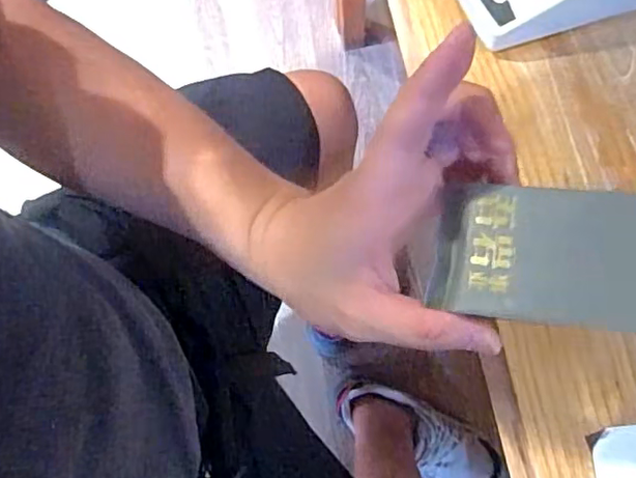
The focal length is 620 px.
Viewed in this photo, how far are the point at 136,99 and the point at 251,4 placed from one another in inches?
41.70

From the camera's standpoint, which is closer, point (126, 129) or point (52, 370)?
point (52, 370)

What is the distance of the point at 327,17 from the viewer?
128.3 centimetres

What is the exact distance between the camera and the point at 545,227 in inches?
9.64

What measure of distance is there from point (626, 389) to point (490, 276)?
22.2 centimetres

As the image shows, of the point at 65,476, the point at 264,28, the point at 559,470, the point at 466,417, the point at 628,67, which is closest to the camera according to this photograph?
the point at 65,476

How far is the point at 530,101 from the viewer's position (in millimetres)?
461

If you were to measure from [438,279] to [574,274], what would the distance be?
5.7 centimetres

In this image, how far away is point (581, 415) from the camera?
1.328ft

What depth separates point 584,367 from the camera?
16.16 inches

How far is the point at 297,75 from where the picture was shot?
0.670m

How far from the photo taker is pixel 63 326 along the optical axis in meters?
0.326

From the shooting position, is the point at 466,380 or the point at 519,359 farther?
the point at 466,380

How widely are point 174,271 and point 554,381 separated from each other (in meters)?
0.313

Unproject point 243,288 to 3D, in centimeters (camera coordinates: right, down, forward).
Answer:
(-6.8, 4.6, 57.6)

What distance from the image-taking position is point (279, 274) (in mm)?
300

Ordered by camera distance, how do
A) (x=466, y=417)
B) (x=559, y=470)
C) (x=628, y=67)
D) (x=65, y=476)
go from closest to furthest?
1. (x=65, y=476)
2. (x=559, y=470)
3. (x=628, y=67)
4. (x=466, y=417)

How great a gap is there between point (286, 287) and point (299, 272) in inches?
0.63

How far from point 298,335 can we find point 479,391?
32.8 centimetres

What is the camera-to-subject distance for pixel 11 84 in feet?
1.179

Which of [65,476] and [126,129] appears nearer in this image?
[65,476]

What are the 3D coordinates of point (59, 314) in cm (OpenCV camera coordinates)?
(-13.2, 3.8, 32.5)

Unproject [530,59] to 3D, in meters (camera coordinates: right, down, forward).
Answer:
(0.165, -0.139, 0.464)
